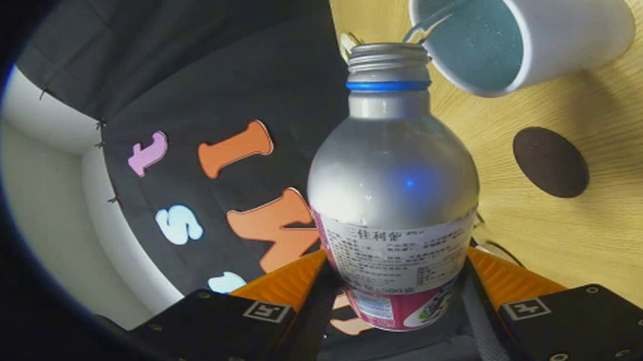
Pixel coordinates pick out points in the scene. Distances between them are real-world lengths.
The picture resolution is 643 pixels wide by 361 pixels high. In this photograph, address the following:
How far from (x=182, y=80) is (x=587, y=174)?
0.88 meters

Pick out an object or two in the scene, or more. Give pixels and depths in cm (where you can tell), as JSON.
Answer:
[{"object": "pale wall", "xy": [54, 177]}, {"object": "dark round coaster", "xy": [550, 161], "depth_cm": 15.5}, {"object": "silver bottle", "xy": [391, 177], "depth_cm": 7.3}, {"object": "white cup", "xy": [550, 22]}]

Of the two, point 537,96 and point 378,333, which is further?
point 378,333

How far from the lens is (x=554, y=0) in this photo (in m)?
0.05

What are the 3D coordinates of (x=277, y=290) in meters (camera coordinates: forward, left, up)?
(0.097, 0.019, -0.048)

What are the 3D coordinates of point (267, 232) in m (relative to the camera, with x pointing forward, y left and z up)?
(0.745, 0.153, -0.165)

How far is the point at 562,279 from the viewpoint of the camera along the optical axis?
0.21m

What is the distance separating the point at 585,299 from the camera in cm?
4.6

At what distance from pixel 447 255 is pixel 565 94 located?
135 millimetres

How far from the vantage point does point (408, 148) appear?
0.241ft

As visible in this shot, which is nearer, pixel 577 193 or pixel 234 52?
pixel 577 193

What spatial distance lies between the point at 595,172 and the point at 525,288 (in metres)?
0.12

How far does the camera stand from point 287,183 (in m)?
0.72

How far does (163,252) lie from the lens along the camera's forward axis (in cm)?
78.9

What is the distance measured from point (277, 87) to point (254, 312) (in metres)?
0.69

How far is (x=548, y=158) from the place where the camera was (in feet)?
0.51

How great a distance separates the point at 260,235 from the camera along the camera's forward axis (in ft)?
2.45

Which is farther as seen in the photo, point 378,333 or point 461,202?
point 378,333
